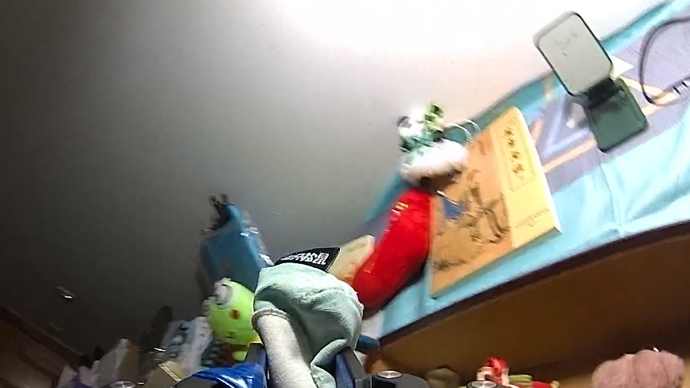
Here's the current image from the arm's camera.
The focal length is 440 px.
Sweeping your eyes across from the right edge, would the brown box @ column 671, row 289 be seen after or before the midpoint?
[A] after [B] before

[B] before

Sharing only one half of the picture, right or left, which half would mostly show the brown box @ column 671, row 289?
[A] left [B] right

[B] right

